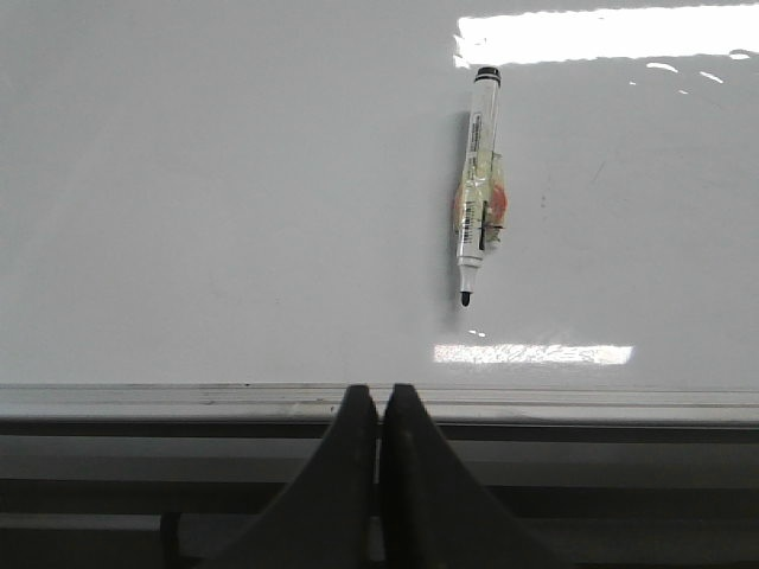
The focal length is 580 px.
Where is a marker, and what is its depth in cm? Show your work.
Position in the image: (478, 222)
Opposite edges: (479, 69), (479, 267)
Size in pixels = 267 - 69 = 198 px
Physical size ≈ 11.8 cm
Depth = focal length * physical size / size in pixels = 580 * 11.8 / 198 = 34.6 cm
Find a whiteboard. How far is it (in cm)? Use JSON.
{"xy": [230, 174], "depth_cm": 35.2}
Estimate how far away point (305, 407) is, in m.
0.32
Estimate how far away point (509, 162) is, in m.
0.35
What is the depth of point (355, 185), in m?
0.35
